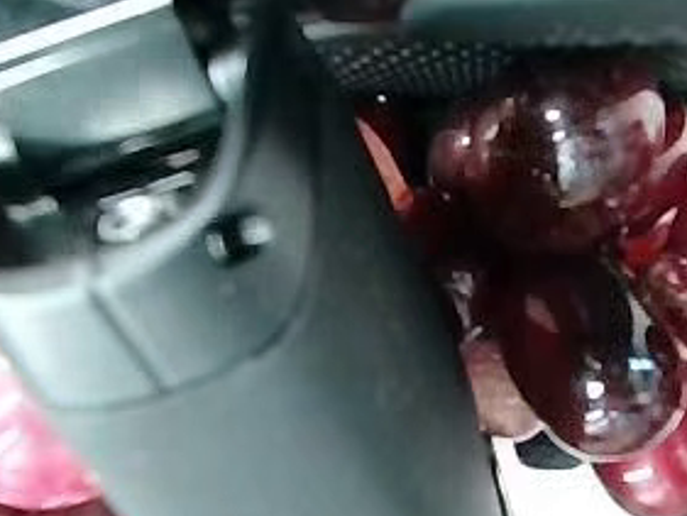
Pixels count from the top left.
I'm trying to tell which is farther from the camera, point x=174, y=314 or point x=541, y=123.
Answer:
Point x=541, y=123
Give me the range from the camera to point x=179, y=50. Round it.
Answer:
5 cm
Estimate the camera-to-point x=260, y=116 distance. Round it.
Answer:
5 cm
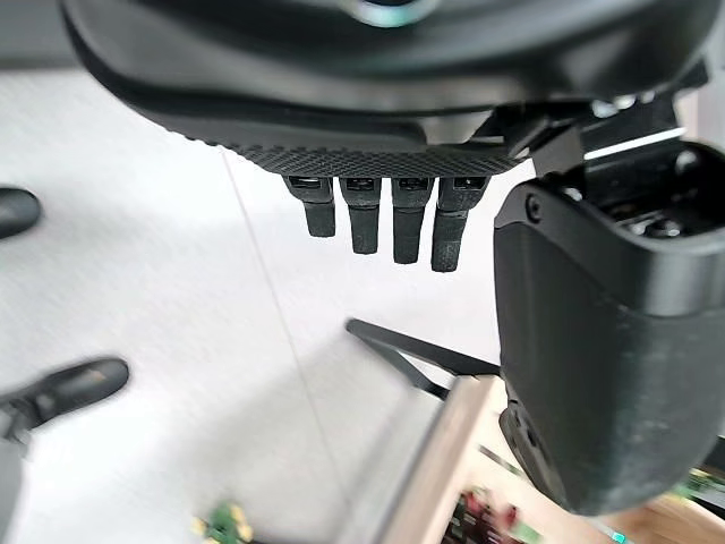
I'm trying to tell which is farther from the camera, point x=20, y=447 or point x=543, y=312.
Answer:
Point x=20, y=447
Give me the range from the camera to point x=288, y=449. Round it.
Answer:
66 cm
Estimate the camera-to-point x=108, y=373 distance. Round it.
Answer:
49 cm
